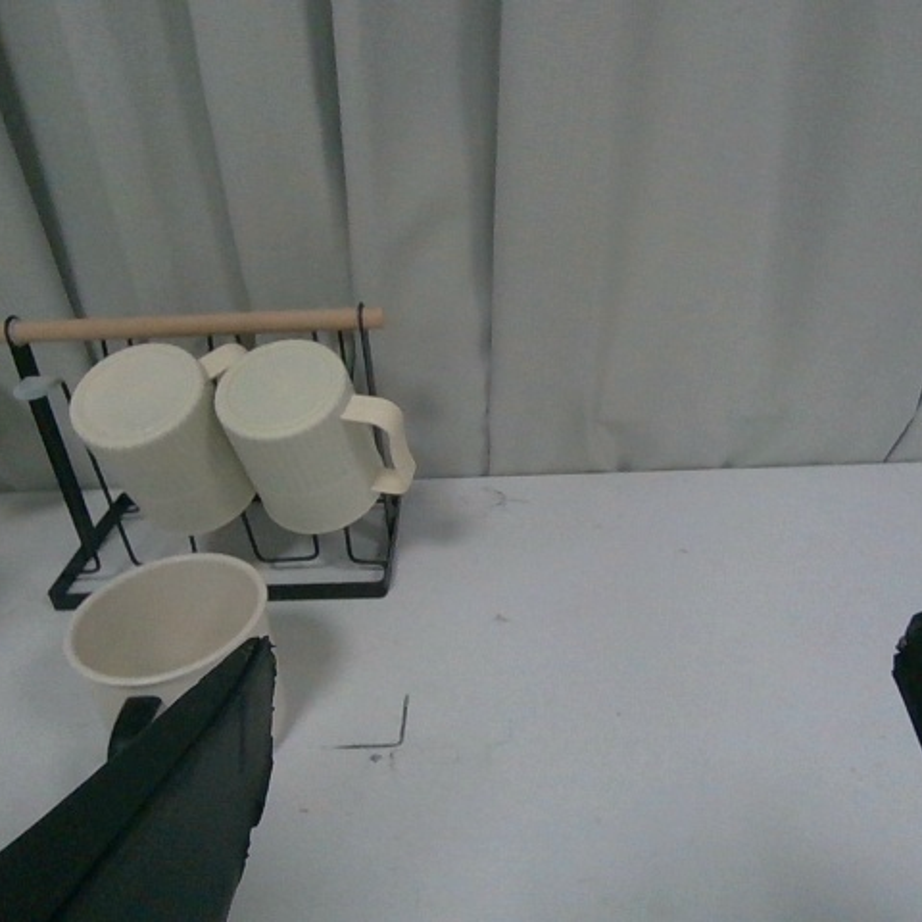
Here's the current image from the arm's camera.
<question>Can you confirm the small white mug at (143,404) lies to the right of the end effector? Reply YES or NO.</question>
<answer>NO</answer>
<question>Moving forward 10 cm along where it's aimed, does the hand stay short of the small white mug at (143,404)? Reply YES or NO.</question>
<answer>YES</answer>
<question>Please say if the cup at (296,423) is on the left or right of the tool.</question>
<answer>left</answer>
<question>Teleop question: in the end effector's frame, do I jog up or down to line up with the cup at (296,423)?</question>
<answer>down</answer>
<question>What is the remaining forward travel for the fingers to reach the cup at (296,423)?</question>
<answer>288 mm</answer>
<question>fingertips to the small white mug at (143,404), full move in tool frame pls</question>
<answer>198 mm left, 106 mm down, 298 mm forward</answer>
